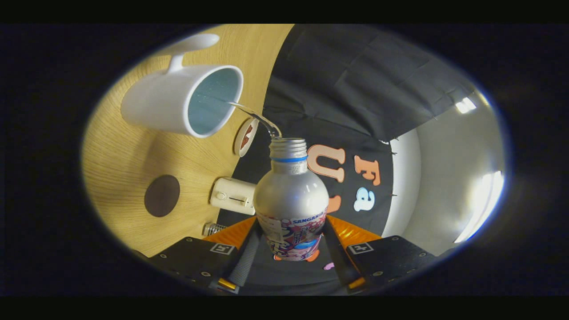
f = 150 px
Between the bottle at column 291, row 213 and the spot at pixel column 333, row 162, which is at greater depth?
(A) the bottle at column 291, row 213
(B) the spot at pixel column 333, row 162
B
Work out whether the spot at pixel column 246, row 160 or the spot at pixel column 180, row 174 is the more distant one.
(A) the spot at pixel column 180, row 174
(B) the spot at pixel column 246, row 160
B
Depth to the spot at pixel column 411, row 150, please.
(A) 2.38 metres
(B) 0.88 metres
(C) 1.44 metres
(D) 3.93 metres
C
